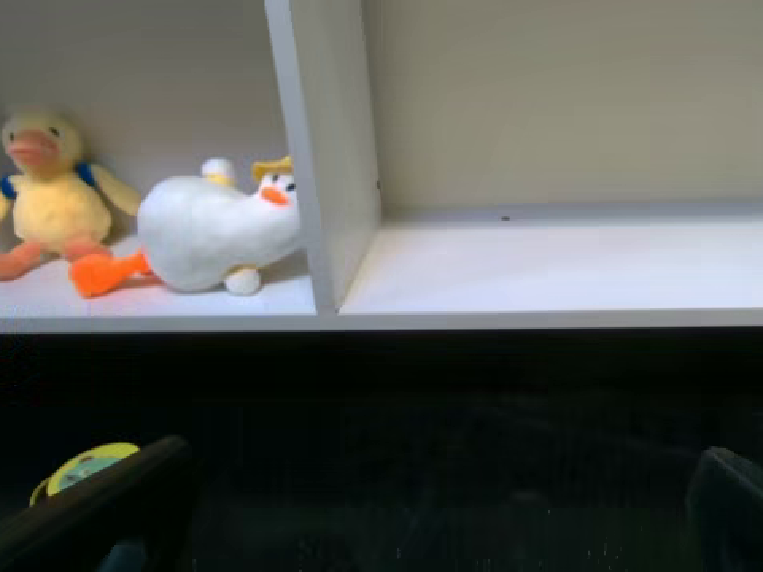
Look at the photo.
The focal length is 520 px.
> To touch the yellow plush duck @ column 43, row 189 and then the white plush duck @ column 216, row 231, should the gripper travel to the right or left?
right
> If a robot asked for the leftmost of the yellow plush duck @ column 43, row 189 and the white plush duck @ column 216, row 231 picked the yellow plush duck @ column 43, row 189, did it make a mistake?
no
